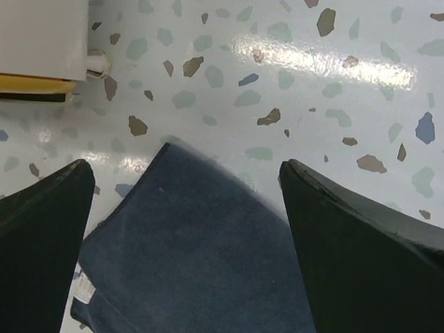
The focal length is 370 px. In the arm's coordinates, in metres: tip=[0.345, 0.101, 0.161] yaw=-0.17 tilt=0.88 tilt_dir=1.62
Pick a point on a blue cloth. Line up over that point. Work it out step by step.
Blue cloth: at (191, 277)
Spot straight below the gripper: (235, 141)
Error right in the picture: about -0.035 m
Error up in the picture: about -0.111 m
Picture right, in the arm's axes = (cos(yaw), sin(yaw)) = (cos(-0.17), sin(-0.17)) = (0.986, -0.169)
Picture up, in the arm's axes = (-sin(yaw), cos(yaw)) = (0.169, 0.986)
Move = error right * picture right + error up * picture up = -0.035 * (0.986, -0.169) + (-0.111) * (0.169, 0.986) = (-0.053, -0.104) m
Goal = tip + move = (0.345, 0.101) + (-0.053, -0.104) = (0.292, -0.003) m
Distance to move = sqrt((-0.053)^2 + (-0.104)^2) = 0.117 m
Lined up before moving (within 0.02 m)? 0.117 >= 0.02, so no
